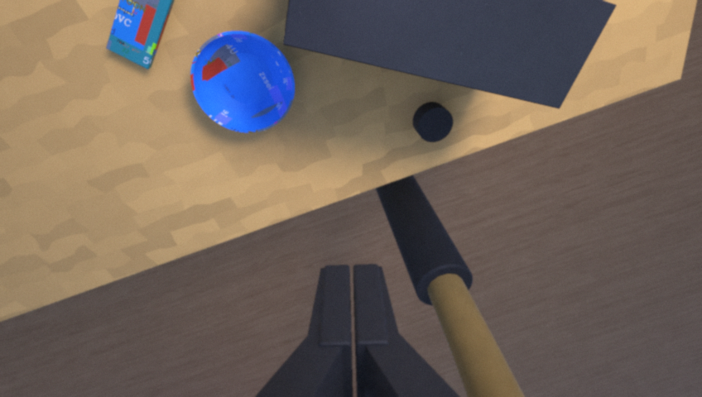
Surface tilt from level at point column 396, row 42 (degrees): 0
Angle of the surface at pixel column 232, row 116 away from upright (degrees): 41
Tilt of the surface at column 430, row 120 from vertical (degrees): 90
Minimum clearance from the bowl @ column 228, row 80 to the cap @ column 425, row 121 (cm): 13.8
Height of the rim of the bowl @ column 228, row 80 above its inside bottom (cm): 2.4
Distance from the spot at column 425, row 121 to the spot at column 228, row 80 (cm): 21.1
